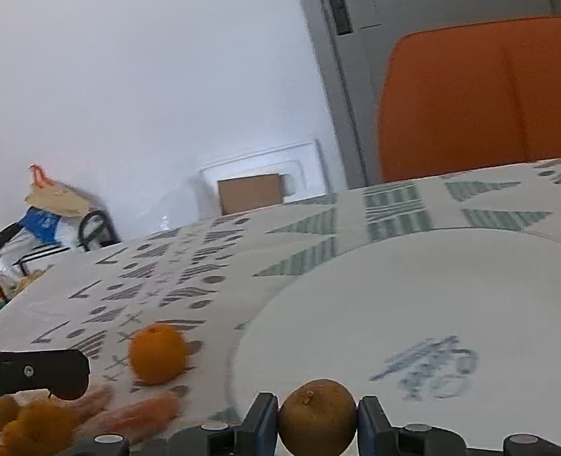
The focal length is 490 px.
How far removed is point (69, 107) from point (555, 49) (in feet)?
5.90

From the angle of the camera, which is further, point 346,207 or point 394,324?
point 346,207

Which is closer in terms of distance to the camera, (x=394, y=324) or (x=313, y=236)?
(x=394, y=324)

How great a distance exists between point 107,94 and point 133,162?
30.4 cm

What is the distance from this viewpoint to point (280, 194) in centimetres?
182.6

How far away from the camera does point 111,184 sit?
1992mm

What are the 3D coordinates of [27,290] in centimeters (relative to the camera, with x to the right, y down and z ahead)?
(-34.7, 7.4, 60.3)

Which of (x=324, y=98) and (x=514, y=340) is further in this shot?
(x=324, y=98)

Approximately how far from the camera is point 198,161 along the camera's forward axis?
1.89m

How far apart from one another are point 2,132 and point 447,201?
2141 mm

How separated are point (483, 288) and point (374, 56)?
1.49 metres

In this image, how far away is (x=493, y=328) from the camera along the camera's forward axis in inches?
10.17

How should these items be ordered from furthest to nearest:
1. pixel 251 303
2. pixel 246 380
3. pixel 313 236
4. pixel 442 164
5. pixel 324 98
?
pixel 324 98
pixel 442 164
pixel 313 236
pixel 251 303
pixel 246 380

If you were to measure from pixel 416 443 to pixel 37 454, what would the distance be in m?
0.27

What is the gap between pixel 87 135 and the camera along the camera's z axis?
192.1cm

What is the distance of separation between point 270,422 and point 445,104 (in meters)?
0.69

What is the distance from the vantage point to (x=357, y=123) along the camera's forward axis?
1716mm

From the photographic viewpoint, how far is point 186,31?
1.70 m

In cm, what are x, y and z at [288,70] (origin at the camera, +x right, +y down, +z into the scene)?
(2.0, -56.3, 169.5)

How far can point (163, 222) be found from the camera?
70.41 inches

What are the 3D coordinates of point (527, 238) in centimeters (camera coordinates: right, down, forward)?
(15.3, 0.4, 27.9)

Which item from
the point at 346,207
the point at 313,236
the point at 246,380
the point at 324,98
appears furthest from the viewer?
the point at 324,98

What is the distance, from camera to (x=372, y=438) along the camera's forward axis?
9.7 centimetres
